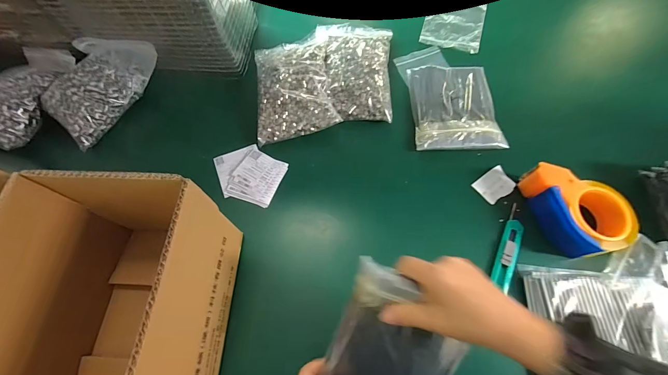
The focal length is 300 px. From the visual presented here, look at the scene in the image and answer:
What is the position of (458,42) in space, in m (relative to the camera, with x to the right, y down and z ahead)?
(0.261, -0.303, 0.621)

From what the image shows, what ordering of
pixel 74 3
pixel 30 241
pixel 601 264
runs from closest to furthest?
pixel 30 241 → pixel 601 264 → pixel 74 3

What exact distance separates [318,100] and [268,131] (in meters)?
0.102

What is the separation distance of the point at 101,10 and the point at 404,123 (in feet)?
1.803

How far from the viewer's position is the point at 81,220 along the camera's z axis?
36.1 cm

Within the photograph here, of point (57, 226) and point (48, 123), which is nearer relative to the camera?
point (57, 226)

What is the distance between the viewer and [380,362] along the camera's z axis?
30.4 centimetres

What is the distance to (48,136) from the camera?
540mm

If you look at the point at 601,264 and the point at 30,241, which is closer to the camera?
the point at 30,241

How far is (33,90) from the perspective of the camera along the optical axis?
52.6cm

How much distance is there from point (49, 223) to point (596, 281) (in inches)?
26.22

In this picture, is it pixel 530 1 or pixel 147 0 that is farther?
pixel 530 1

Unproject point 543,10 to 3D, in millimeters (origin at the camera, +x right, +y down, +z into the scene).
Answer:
(1287, -1086, 1821)

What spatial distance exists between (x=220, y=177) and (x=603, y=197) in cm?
59.4

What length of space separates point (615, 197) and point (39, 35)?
1035mm

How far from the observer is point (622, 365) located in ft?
0.660

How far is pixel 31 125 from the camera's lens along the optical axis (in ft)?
1.705

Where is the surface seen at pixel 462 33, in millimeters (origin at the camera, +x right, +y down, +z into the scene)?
(274, -328, 632)

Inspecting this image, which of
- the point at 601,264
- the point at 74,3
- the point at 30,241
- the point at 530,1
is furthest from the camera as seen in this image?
the point at 530,1

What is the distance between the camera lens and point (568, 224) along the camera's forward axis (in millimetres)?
410

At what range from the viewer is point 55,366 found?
0.341 metres

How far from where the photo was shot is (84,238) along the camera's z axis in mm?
368

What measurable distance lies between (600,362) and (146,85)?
0.707 m
